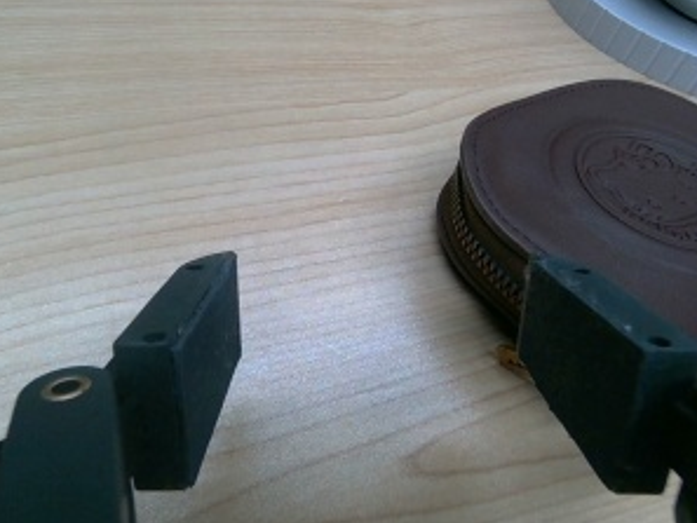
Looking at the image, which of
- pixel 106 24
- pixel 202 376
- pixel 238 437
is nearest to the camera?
pixel 202 376

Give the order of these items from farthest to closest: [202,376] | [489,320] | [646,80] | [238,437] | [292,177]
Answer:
1. [646,80]
2. [292,177]
3. [489,320]
4. [238,437]
5. [202,376]

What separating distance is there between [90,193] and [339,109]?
90 mm

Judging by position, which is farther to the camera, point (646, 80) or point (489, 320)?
point (646, 80)

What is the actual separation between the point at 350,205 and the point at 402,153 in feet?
0.105

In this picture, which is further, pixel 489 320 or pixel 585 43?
pixel 585 43

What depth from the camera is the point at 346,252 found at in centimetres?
14.8

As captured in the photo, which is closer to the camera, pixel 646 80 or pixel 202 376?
pixel 202 376

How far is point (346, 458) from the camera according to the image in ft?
0.373

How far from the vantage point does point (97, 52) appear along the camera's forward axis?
7.37 inches

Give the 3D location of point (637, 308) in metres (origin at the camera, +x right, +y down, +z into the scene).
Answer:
(0.043, 0.007, 0.076)

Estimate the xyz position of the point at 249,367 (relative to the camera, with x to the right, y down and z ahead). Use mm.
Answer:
(-24, 26, 123)

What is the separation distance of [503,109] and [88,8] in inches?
6.74

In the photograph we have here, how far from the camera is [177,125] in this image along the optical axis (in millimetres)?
170

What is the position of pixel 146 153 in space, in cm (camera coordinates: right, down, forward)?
(-6.5, -3.4, 16.0)

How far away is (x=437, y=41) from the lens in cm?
22.4

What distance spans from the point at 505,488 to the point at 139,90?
16.8 cm

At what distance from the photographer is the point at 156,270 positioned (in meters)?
0.135

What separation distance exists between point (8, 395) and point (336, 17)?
192mm

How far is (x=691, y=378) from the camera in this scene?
0.220ft

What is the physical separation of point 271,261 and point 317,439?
0.167ft

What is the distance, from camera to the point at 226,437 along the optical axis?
11.3 cm

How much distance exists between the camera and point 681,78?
224 millimetres
